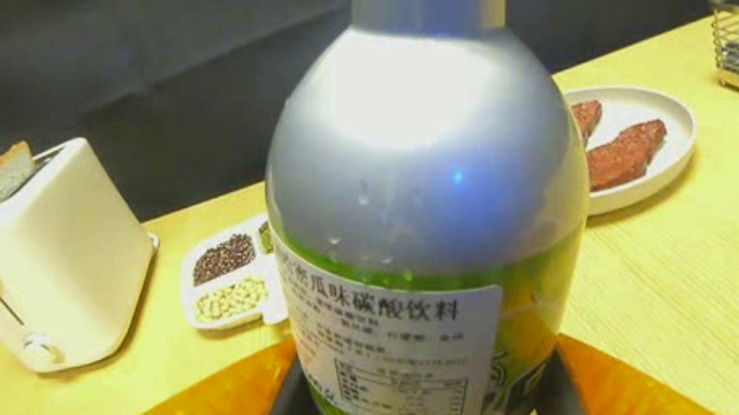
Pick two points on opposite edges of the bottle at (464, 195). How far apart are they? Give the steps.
Actual span ≈ 5.5 cm
Edges: (271, 150), (582, 224)
Apparent span = √((582 - 271)² + (224 - 150)²) = 320 px
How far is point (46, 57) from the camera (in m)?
0.53
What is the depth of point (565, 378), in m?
0.11
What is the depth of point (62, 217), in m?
0.33
